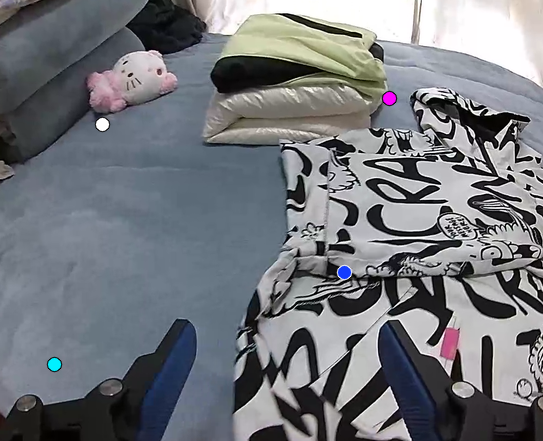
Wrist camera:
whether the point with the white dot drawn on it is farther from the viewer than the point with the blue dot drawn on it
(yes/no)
yes
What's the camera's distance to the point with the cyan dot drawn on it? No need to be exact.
~22 cm
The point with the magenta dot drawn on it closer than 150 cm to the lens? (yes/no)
yes
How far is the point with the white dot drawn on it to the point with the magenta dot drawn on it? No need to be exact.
~66 cm
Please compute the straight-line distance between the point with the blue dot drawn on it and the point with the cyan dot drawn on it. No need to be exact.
~30 cm
